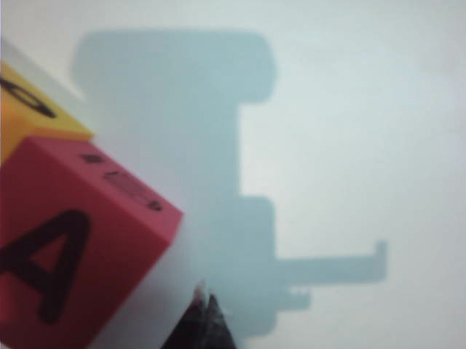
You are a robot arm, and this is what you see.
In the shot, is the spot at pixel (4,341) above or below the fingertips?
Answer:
below
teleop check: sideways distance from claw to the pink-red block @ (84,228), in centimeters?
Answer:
3.4 centimeters left
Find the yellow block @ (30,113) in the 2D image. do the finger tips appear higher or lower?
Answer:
lower
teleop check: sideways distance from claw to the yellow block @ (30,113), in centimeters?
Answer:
5.3 centimeters left
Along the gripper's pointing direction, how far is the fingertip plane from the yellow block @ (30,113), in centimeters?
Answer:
3.0 centimeters
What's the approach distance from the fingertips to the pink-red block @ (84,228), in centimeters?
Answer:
0.9 centimeters
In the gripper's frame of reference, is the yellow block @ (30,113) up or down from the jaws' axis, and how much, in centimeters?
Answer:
4.5 centimeters up
